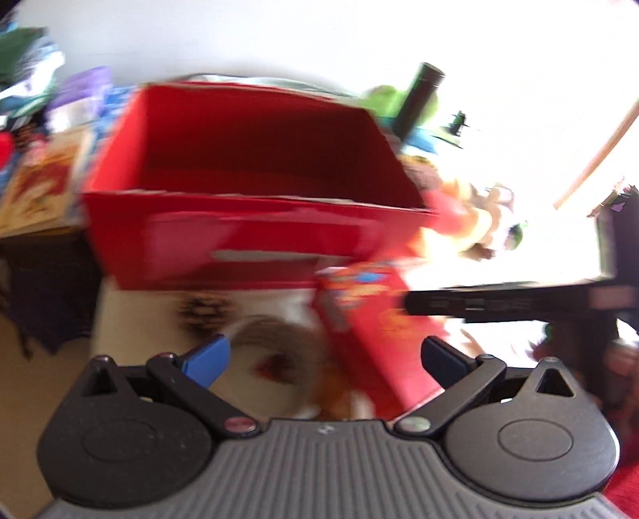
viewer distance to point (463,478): 4 cm
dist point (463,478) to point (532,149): 136 cm
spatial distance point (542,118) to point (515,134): 15 cm
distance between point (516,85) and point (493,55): 17 cm
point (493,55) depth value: 62 cm
